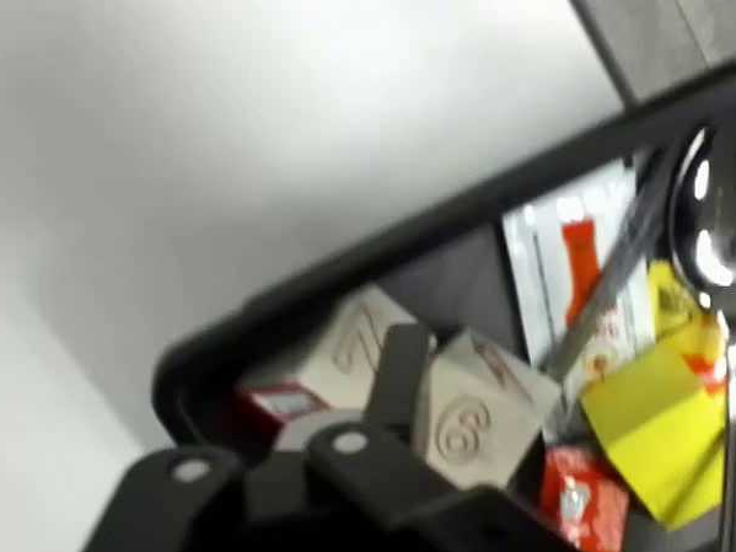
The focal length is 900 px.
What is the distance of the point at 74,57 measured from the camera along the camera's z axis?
0.718 feet

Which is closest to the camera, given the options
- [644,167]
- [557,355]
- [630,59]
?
[644,167]

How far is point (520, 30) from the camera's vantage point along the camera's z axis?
0.708 feet

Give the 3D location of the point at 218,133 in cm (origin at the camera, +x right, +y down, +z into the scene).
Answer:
(-3.6, -3.5, 22.6)

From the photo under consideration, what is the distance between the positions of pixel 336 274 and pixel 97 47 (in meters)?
0.077

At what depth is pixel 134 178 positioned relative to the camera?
23.1cm

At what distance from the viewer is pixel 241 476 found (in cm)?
11.8

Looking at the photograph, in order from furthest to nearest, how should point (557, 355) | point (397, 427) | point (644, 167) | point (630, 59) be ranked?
point (630, 59) > point (557, 355) > point (644, 167) > point (397, 427)

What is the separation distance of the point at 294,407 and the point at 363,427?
0.302ft

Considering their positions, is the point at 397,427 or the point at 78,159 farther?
the point at 78,159

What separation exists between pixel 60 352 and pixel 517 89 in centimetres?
13.8

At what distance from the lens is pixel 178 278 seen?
242 millimetres

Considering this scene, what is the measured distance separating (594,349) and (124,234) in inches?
4.93

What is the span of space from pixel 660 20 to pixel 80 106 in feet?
3.081

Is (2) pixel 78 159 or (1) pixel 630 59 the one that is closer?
(2) pixel 78 159

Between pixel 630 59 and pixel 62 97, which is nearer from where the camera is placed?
pixel 62 97

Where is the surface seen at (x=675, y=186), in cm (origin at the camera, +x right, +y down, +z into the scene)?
(7.6, -2.2, 21.6)

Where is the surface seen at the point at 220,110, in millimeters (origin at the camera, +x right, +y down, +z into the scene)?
(-35, -40, 224)

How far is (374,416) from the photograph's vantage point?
0.419 ft

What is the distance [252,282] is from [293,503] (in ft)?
0.431

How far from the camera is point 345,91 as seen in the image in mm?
222

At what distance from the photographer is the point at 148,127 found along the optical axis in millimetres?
226

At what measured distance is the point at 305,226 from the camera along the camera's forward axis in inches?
9.28
